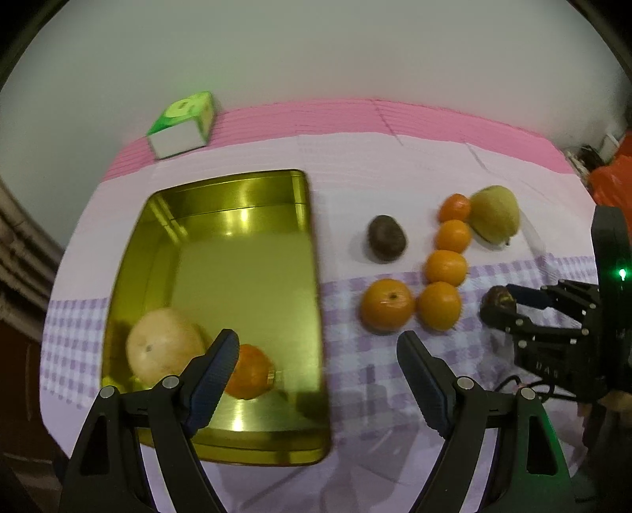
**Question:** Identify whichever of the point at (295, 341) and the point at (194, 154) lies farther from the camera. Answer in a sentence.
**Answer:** My answer is the point at (194, 154).

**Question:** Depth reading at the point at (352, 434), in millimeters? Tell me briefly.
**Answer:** Approximately 149 millimeters.

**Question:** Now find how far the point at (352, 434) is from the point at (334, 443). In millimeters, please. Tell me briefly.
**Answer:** 16 millimeters or so.

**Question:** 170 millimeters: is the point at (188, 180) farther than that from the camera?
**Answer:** yes

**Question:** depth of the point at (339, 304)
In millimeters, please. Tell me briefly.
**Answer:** About 201 millimeters.

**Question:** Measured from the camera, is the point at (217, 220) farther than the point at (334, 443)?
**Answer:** yes

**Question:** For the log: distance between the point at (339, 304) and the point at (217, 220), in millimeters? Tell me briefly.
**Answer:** Straight line: 158 millimeters.

